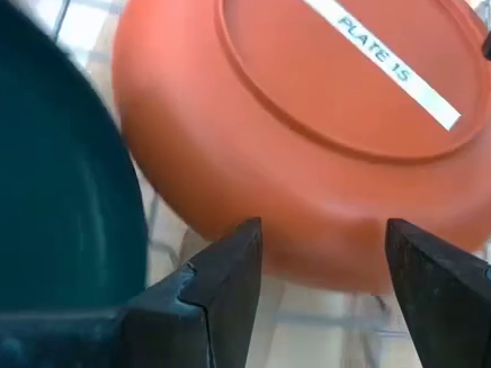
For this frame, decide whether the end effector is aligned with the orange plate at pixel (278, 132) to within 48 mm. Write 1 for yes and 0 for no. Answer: 1
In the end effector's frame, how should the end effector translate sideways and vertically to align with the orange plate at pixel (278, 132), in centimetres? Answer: Left: 1.5 cm / up: 2.6 cm.
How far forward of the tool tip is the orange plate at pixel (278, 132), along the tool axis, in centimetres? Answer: Approx. 1.8 cm.
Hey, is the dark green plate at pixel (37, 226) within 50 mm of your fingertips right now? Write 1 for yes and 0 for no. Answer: 0
